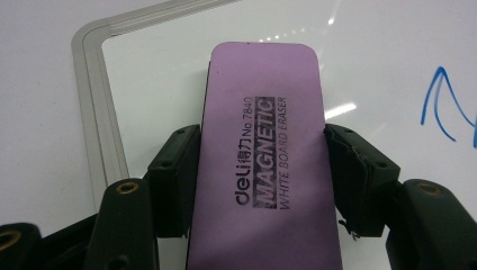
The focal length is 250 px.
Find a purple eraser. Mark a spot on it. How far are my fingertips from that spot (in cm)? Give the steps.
Where the fingertips would meet: at (259, 151), depth ≈ 11.4 cm
Purple eraser: at (263, 222), depth ≈ 7.6 cm
Forward = object depth − fingertip depth = 7.6 − 11.4 = -3.8 cm
Right of the fingertips ≈ -0.2 cm
Down from the fingertips ≈ 2.0 cm
Distance = √(forward² + right² + down²) = √((-3.8)² + (-0.2)² + 2.0²) = 4.3 cm
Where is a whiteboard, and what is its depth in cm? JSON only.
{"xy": [383, 42], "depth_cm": 15.4}
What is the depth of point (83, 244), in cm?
6.3
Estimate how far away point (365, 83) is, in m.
0.141
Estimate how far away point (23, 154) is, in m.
0.136
